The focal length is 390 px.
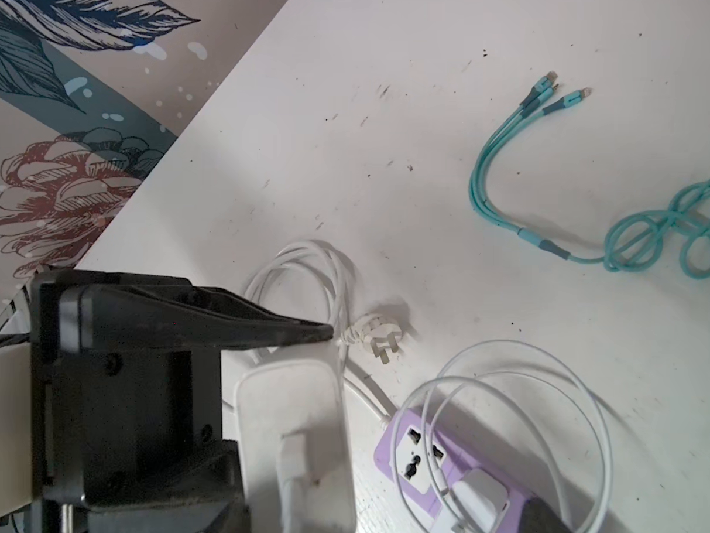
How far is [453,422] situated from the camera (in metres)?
0.303

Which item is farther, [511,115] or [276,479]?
[511,115]

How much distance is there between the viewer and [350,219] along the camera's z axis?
1.339 feet

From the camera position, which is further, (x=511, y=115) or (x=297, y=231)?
(x=297, y=231)

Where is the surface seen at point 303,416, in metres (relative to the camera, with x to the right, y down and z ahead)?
(-0.012, 0.035, 0.096)

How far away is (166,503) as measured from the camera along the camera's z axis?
0.134m

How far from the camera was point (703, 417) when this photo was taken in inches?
9.16

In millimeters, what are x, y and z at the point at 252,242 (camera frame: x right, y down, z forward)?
(-113, -24, 460)

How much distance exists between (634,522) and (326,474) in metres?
0.258

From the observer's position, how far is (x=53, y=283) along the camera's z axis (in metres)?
0.149

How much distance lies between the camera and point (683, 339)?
250 millimetres

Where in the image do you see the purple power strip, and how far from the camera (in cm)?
(411, 450), 28.4 cm

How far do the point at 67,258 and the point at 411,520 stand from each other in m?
0.644

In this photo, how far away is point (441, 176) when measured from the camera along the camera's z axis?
0.375m

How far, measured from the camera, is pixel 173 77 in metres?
0.603

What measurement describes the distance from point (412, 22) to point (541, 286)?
0.315 metres

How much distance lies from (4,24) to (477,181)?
53.7 cm

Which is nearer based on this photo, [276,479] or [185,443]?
[276,479]
